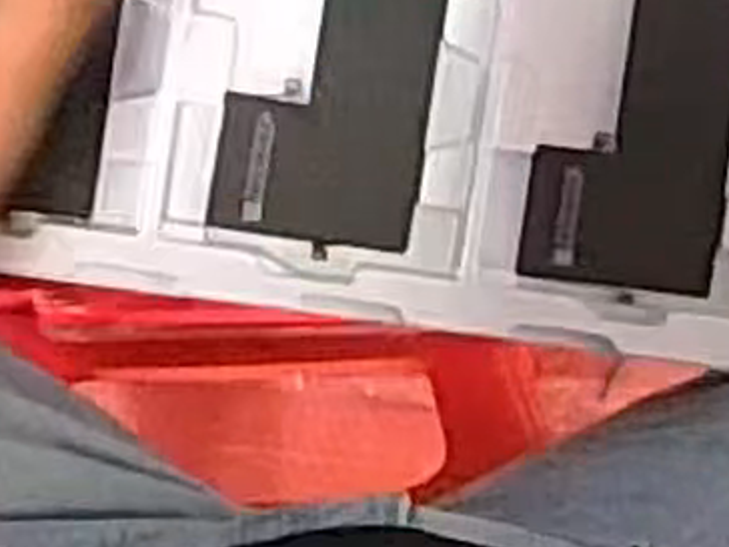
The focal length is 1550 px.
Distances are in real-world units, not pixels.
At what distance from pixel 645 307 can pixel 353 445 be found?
1.729 feet

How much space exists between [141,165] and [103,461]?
0.093 metres

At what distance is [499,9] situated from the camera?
0.500 meters

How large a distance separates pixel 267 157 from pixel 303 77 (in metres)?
0.028

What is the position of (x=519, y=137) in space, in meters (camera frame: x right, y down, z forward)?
(0.051, -0.044, 0.504)

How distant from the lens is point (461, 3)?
49.9cm

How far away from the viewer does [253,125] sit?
0.495 m

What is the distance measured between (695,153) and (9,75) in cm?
24.6

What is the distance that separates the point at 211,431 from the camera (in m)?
0.991

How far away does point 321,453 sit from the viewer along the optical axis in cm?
101.3

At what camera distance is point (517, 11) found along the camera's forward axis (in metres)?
0.501

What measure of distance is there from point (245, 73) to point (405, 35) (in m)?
0.053

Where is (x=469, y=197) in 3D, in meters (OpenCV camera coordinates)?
(0.034, -0.025, 0.504)

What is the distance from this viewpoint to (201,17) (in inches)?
19.21

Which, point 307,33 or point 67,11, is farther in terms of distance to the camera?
point 307,33

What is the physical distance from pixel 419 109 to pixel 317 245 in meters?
0.055

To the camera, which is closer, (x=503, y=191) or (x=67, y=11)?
(x=67, y=11)

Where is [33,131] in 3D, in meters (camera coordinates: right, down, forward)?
(-0.077, -0.033, 0.362)

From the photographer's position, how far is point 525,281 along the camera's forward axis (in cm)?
50.7

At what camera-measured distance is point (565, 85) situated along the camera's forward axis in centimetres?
50.6
